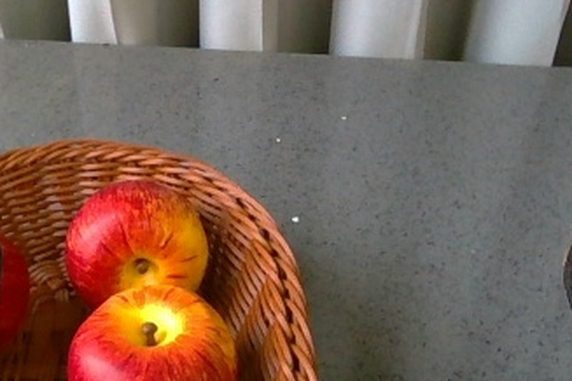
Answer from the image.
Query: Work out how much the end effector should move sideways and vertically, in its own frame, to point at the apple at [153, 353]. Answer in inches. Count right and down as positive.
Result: -1.3, 6.0
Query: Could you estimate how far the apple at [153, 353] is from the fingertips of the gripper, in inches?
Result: 7.6
